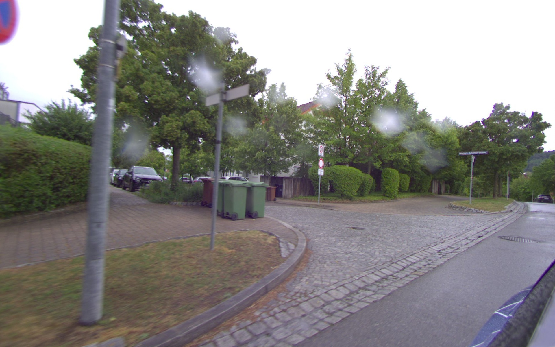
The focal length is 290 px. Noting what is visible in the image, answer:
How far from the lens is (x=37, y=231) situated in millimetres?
5912

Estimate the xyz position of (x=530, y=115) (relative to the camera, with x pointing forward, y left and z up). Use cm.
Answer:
(1999, -1791, 366)

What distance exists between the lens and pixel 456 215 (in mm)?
11791

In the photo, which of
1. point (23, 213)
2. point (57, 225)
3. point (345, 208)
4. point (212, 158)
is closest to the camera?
point (57, 225)

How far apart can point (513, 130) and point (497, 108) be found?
324cm

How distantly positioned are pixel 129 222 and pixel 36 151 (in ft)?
9.30

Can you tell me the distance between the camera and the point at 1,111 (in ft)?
52.6

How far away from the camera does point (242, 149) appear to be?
75.6 ft

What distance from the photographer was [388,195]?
20280 millimetres

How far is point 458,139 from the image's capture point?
24.4 meters

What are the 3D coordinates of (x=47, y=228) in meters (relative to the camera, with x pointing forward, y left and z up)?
(6.13, 4.84, -1.19)

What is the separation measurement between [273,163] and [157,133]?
14991 mm

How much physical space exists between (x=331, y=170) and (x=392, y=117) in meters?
6.26

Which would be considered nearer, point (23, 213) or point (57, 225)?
point (57, 225)

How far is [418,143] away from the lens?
22529 mm

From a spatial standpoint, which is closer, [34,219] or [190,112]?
[34,219]

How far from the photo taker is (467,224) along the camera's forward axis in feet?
29.1

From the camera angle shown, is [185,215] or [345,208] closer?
[185,215]

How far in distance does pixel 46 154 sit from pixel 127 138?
244 cm

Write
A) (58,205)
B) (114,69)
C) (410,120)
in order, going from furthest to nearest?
(410,120) → (58,205) → (114,69)

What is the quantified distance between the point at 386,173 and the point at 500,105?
10.7 metres

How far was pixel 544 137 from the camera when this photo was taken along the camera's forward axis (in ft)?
62.7

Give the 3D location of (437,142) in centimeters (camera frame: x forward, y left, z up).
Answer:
(2512, -1434, 229)
